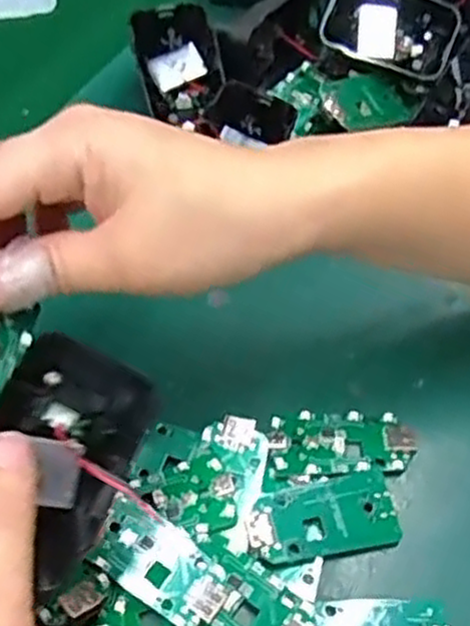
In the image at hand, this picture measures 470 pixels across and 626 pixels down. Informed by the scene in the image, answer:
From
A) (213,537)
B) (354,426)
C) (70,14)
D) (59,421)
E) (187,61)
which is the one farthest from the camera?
(70,14)

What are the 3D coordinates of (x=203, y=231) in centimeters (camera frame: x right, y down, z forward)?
(-1.0, -2.4, 23.6)

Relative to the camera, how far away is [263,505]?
0.306 metres

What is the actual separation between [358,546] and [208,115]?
229 millimetres

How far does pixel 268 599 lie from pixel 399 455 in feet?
0.284

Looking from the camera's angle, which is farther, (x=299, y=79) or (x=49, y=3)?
(x=49, y=3)

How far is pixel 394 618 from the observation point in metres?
0.286

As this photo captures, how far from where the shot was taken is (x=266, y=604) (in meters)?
0.285

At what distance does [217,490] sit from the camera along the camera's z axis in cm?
30.8

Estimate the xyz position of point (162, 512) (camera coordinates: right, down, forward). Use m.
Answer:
(-0.030, 0.082, 0.304)

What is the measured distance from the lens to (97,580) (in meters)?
0.280

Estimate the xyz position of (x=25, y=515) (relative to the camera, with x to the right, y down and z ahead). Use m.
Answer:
(-0.056, 0.054, 0.196)

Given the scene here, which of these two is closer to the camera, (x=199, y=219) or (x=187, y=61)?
(x=199, y=219)

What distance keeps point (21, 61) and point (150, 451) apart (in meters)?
0.277

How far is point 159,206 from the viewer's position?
0.761 feet

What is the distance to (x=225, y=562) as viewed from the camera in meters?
0.293

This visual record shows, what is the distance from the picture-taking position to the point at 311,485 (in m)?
0.315

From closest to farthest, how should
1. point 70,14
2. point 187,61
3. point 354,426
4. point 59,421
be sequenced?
point 59,421
point 354,426
point 187,61
point 70,14

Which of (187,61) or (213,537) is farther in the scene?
(187,61)

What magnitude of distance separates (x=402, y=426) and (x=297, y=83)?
0.211m

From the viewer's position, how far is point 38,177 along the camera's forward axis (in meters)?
0.230

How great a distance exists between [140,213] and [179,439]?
12.5cm

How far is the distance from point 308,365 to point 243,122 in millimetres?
131
